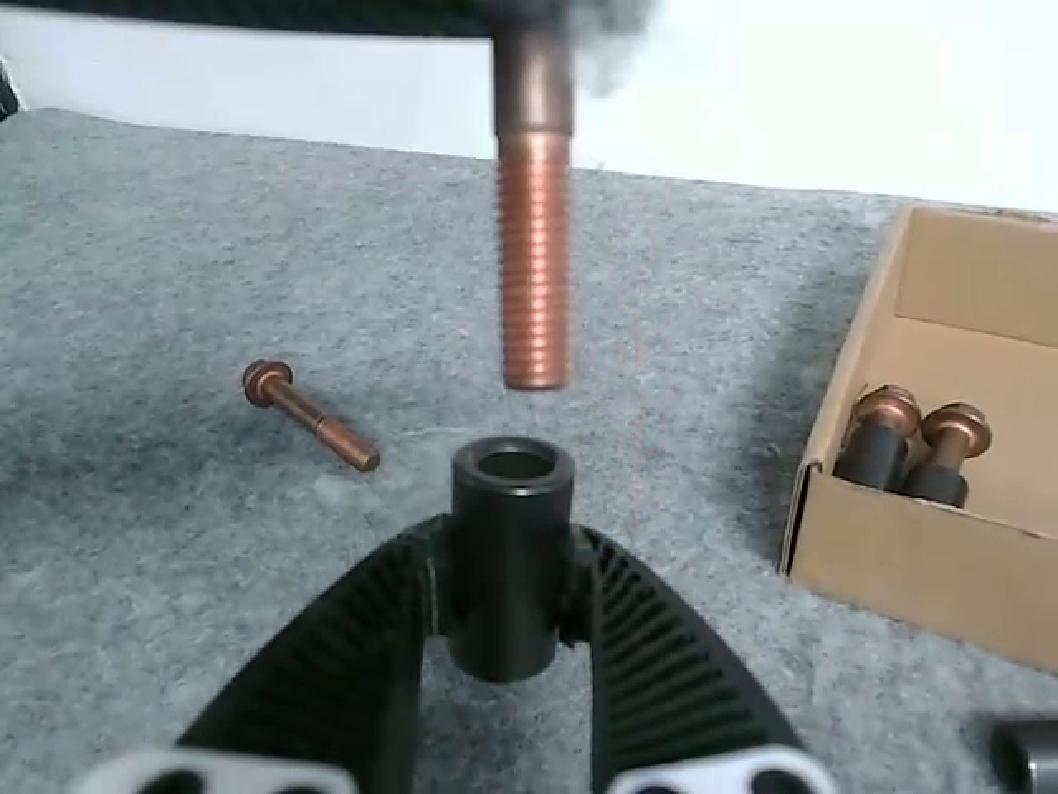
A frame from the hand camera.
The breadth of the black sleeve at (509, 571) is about 19 millimetres.
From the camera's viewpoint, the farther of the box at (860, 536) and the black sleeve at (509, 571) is the box.
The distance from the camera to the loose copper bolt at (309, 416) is 279 millimetres.
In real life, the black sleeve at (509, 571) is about 39 millimetres long.
